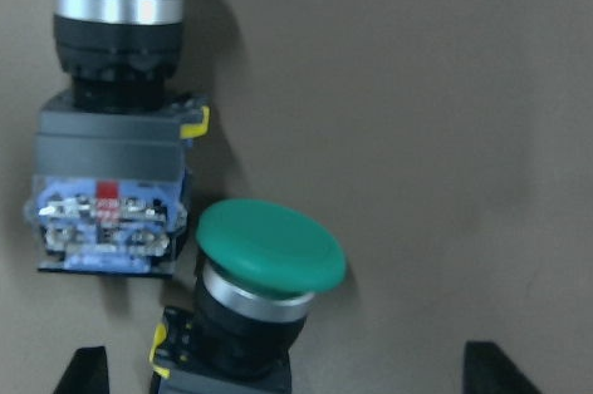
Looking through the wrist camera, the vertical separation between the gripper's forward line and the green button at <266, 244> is 0.037 m up.
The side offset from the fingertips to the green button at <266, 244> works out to 0.005 m to the left.
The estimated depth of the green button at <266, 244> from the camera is 0.140 m.
